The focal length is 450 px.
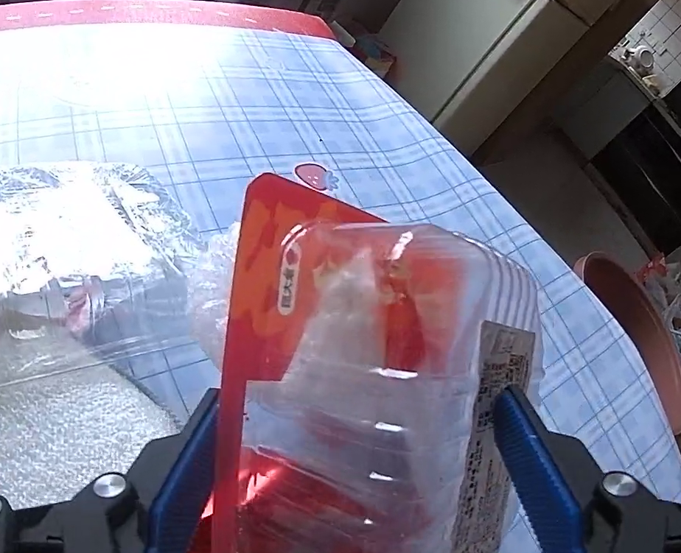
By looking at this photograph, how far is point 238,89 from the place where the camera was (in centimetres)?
30.5

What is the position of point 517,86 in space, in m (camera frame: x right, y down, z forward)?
(0.669, -0.735, 1.544)

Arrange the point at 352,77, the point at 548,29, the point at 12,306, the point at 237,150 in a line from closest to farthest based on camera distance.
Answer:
the point at 12,306, the point at 237,150, the point at 352,77, the point at 548,29

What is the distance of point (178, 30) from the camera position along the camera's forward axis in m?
0.315

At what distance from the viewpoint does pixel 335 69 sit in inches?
15.05

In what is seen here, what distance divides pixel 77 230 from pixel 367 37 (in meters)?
1.658

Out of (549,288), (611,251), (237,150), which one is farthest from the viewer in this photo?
(611,251)

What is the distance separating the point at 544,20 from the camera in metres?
1.189

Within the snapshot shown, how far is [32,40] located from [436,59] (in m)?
1.459

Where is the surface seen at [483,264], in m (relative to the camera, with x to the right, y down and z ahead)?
(0.032, -0.003, 0.099)

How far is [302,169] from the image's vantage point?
28.7 centimetres

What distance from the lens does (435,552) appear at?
3.72 inches

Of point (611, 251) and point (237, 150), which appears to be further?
point (611, 251)

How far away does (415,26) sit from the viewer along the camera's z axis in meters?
1.457

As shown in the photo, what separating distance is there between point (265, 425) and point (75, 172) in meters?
0.139

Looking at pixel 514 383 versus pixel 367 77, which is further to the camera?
pixel 367 77

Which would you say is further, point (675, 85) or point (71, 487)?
point (675, 85)

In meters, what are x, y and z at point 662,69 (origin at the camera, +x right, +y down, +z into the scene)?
(2.477, -1.635, 2.597)

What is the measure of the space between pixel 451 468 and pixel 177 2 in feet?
1.389

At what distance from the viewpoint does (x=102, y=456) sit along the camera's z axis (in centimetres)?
10.7

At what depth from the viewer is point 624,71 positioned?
2453 mm

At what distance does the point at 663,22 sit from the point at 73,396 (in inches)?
158.06
